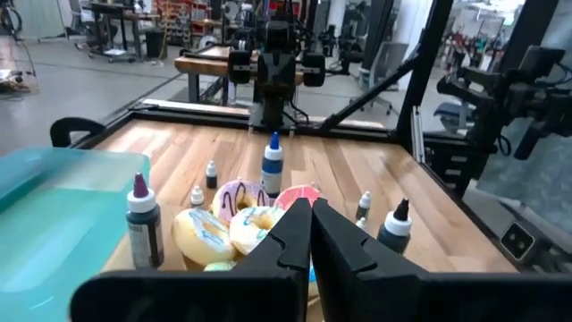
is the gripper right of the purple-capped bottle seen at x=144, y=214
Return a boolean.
True

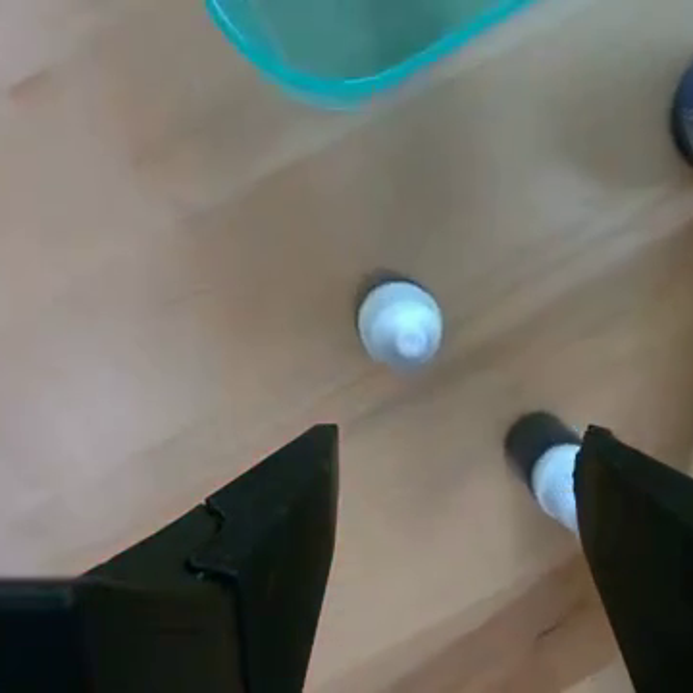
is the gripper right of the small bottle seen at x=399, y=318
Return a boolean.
True

